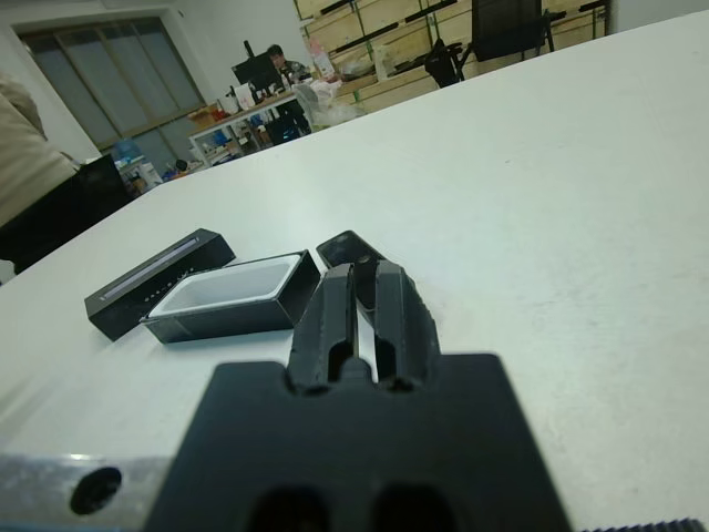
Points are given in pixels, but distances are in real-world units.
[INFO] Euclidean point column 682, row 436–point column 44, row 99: 16 ft
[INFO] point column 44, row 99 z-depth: 10 ft
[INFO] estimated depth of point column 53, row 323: 1 ft
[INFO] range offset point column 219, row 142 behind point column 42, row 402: 14 ft
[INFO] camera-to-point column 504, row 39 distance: 7 ft
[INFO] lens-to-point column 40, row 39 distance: 11 ft
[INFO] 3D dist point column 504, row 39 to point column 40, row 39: 15 ft
